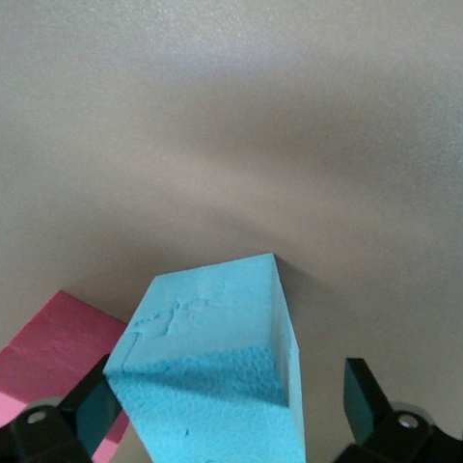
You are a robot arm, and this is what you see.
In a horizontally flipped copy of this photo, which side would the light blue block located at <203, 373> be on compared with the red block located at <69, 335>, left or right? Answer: Left
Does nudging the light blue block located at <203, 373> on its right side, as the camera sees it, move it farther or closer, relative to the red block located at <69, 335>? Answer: Closer
